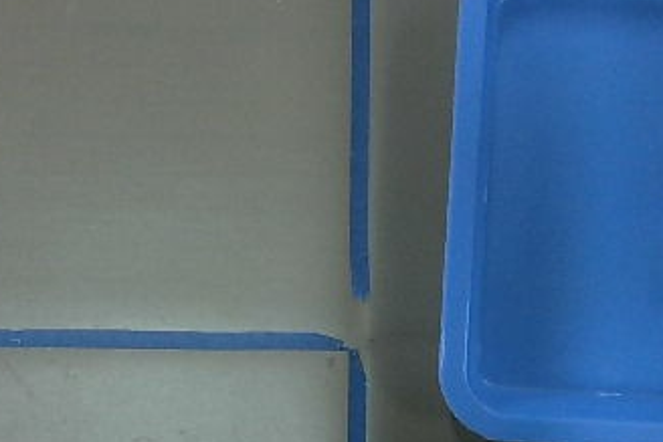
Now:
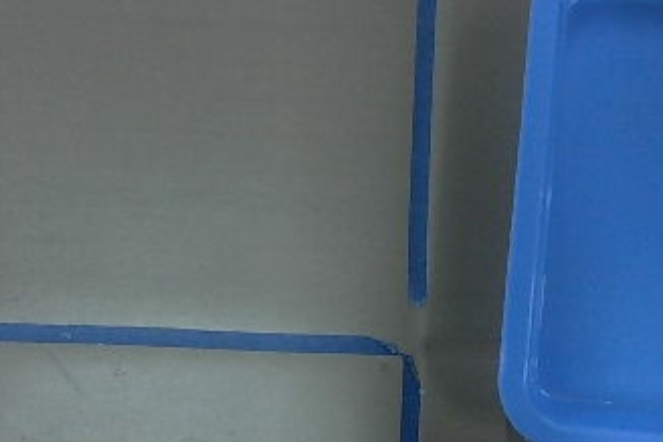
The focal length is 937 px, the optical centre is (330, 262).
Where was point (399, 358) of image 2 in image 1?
[344, 352]
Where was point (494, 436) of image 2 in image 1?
[440, 427]
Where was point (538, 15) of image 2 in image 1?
[467, 12]
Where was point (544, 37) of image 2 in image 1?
[473, 33]
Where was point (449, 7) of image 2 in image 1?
[383, 7]
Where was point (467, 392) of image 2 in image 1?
[413, 384]
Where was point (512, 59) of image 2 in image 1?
[446, 56]
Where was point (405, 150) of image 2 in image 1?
[344, 148]
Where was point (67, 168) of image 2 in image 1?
[13, 176]
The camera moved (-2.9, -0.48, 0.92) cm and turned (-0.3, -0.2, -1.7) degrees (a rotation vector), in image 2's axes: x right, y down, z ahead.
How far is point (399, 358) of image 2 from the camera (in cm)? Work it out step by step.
Same point in image 1: (344, 352)
Lens distortion: small
Corrected for the turn = (344, 352) rotated by (0.3, 0.2, 1.7) degrees = (345, 347)
Shift in x = 345 - 399 = -54 px
Pixels from centre = 345 - 330 = 15 px
Depth = (focal length · move right - pixels from centre · move ahead) / shift = (937 · (-2.9) - 15 · 0.92) / (-54) = (-2717.3 - 13.8) / (-54) = -2731.1 / (-54) = 50.6 cm
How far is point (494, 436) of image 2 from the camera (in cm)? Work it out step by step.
Same point in image 1: (440, 427)
Lens distortion: small
Corrected for the turn = (440, 427) rotated by (0.3, 0.2, 1.7) degrees = (438, 425)
Shift in x = 438 - 494 = -56 px
Pixels from centre = 438 - 330 = 108 px
Depth = (focal length · move right - pixels from centre · move ahead) / shift = (937 · (-2.9) - 108 · 0.92) / (-56) = (-2717.3 - 99.36) / (-56) = -2816.66 / (-56) = 50.3 cm
